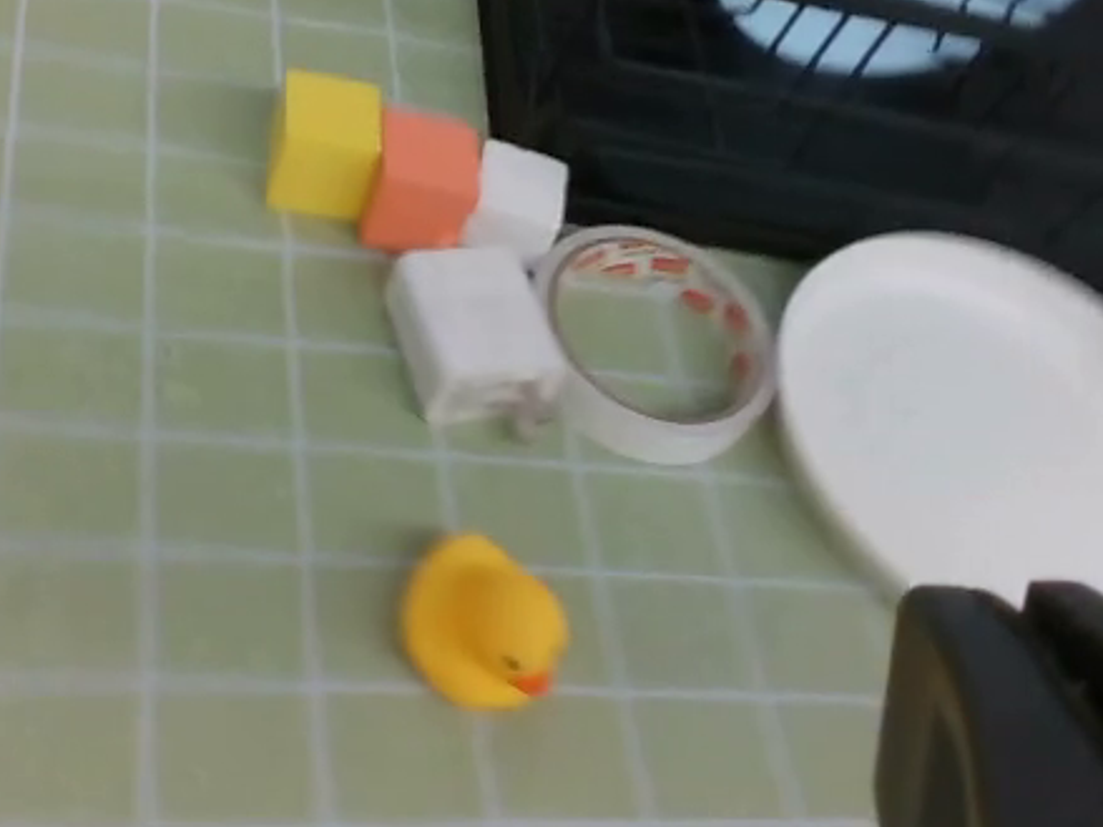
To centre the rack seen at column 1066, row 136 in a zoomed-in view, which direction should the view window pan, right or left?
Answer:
right
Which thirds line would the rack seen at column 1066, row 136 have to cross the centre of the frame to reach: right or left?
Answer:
left
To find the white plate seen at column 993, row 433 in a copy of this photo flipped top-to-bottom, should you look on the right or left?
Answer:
right
